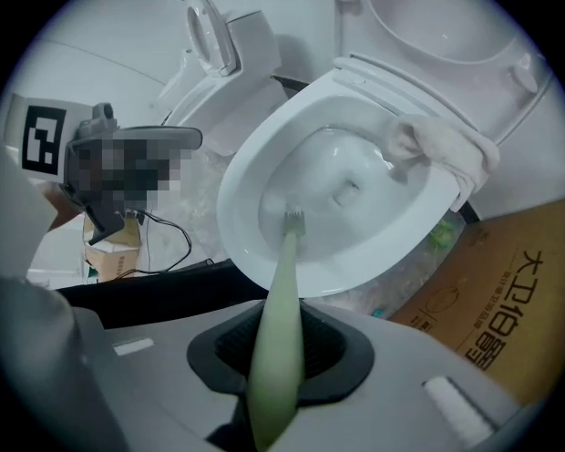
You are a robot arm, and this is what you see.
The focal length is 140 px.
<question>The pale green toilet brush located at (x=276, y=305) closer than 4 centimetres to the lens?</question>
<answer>no</answer>
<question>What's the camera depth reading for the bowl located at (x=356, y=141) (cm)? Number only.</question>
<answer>31.4</answer>
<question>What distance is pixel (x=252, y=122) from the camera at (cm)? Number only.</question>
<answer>70.0</answer>
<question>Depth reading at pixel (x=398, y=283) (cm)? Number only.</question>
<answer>45.9</answer>
